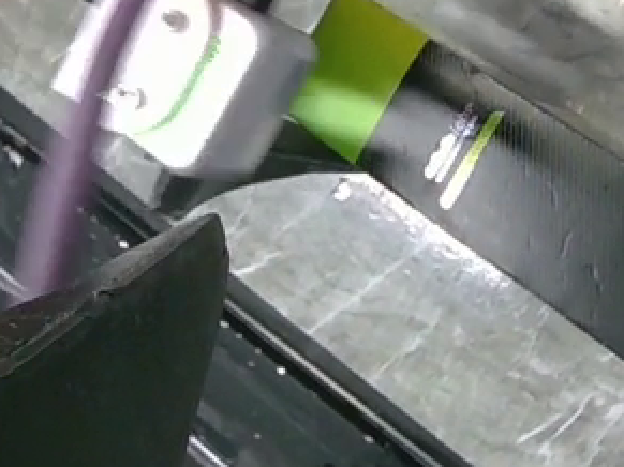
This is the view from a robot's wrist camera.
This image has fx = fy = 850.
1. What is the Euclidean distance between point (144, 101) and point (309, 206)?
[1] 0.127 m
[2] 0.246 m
[2] 0.246 m
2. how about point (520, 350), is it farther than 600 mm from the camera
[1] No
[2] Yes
[1] No
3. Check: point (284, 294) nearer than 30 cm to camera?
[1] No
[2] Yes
[1] No
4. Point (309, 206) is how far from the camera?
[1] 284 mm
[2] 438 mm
[2] 438 mm
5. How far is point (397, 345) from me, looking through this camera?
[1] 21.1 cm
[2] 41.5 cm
[2] 41.5 cm
